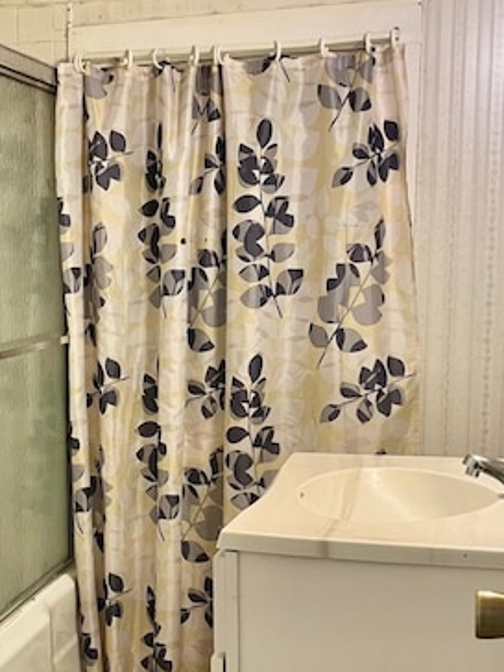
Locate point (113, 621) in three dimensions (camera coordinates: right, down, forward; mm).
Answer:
(-429, 890, 3401)

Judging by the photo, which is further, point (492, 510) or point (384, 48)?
point (384, 48)

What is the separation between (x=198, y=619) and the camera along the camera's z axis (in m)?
3.37

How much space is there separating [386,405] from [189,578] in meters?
0.80

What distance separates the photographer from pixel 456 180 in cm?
318

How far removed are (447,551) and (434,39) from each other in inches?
72.4

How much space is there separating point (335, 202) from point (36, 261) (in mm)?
876

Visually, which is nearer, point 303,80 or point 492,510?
point 492,510

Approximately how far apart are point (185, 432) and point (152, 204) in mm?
688

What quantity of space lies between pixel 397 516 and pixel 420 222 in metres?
1.05

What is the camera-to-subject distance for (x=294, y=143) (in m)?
3.21

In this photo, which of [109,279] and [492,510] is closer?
[492,510]

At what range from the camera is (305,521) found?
1914mm

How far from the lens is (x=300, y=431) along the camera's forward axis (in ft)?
10.7

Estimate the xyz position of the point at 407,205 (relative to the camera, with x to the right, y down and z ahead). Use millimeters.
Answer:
(420, -352, 3175)

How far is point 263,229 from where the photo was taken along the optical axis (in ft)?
10.6

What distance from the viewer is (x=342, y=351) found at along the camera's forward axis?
323 cm

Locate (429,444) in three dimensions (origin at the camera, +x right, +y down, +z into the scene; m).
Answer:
(0.50, 0.31, 3.24)

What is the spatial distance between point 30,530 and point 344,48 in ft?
5.34

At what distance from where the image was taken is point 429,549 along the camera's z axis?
1.75 meters

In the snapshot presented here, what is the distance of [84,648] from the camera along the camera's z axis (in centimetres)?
342
